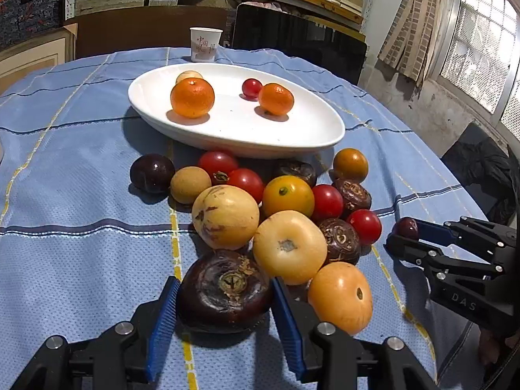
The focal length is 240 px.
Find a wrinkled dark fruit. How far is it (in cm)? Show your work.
Position in the image: (224, 294)
Edges: (181, 285), (270, 299)
Size in pixels = √((270 − 181)² + (299 − 285)²) = 90 px
Physical size ≈ 4.3 cm
Depth = focal length × physical size / size in pixels = 240 × 4.3 / 90 = 11.5 cm
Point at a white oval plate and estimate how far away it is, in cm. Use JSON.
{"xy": [237, 125], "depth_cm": 24.9}
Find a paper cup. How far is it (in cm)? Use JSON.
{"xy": [204, 40], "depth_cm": 40.6}
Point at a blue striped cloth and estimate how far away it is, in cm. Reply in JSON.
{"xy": [54, 245], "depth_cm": 13.4}
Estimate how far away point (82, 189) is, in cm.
16.8
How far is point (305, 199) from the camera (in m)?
0.154
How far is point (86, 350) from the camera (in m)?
0.065
